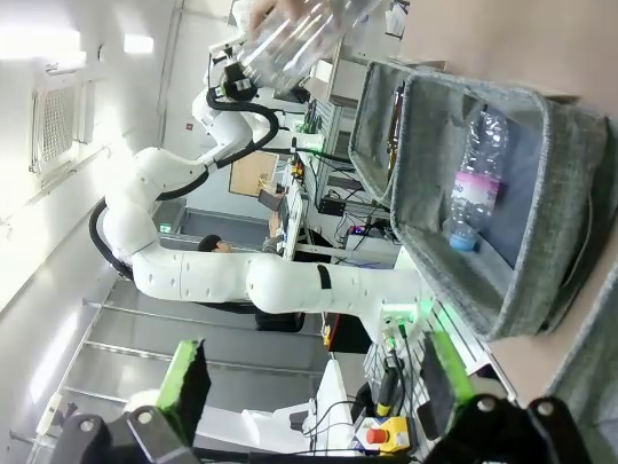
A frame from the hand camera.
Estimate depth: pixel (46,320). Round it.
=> 112 in.
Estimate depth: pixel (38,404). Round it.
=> 104 in.
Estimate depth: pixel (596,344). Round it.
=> 9 in.
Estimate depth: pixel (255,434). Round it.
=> 41 in.
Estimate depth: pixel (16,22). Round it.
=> 68 in.
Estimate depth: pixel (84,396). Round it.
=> 110 in.
